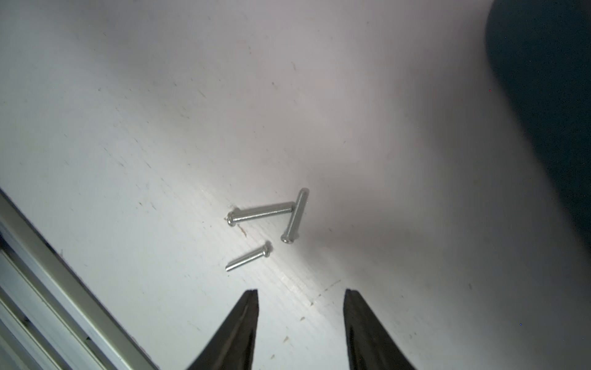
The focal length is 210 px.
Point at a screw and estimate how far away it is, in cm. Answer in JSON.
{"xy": [263, 251], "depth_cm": 14.0}
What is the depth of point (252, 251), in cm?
14.4
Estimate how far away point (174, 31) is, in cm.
13.9
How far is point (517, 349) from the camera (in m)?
0.134
